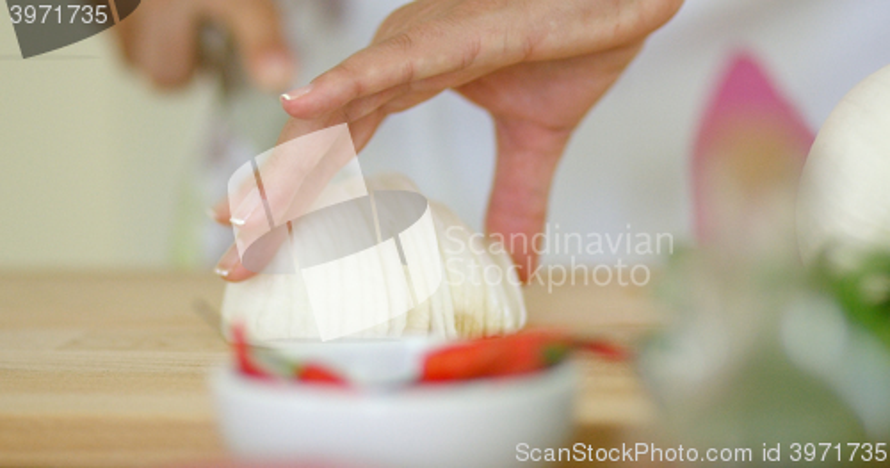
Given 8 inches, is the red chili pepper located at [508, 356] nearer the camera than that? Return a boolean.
False
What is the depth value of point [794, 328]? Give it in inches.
12.9 inches.
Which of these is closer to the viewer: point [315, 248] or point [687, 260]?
Point [687, 260].
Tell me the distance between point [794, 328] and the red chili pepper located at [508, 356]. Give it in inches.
3.4 inches.
